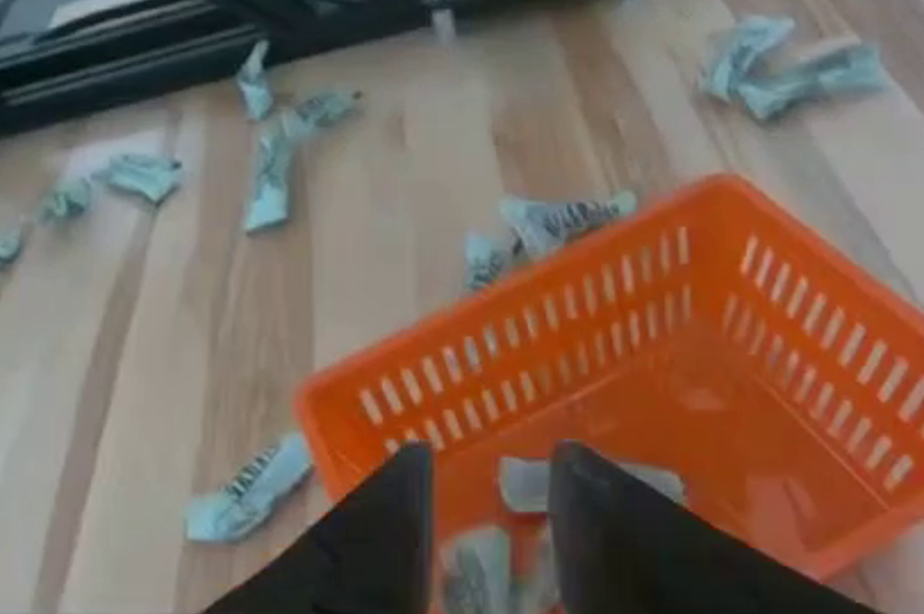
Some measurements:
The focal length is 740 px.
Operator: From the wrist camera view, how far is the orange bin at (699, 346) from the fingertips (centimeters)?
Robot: 16.8
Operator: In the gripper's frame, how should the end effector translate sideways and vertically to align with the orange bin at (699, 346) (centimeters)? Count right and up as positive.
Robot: 8.4, -3.4
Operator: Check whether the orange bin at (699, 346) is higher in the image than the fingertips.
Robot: yes
